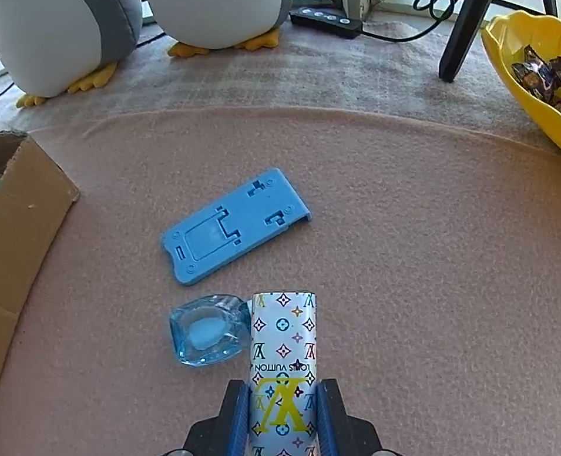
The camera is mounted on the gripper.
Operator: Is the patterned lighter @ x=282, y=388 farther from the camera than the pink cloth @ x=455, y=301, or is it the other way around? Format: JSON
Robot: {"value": "pink cloth"}
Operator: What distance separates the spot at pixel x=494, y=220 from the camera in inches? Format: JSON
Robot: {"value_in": 7.1}
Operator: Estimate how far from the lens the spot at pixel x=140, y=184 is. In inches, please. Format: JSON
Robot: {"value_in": 9.1}
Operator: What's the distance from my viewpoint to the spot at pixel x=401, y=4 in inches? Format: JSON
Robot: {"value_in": 11.9}
